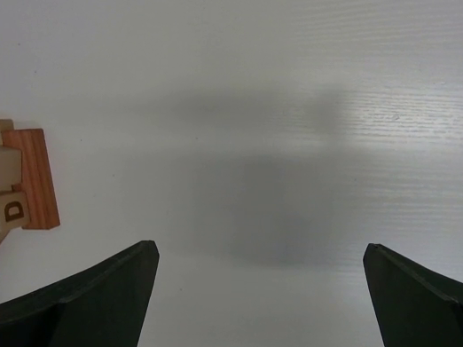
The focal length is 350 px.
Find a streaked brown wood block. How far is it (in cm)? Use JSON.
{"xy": [36, 184], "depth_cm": 30.2}
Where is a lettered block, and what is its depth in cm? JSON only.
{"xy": [1, 212], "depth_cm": 27.8}
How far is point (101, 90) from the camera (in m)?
0.29
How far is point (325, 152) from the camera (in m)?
0.27
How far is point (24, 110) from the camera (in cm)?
30.3
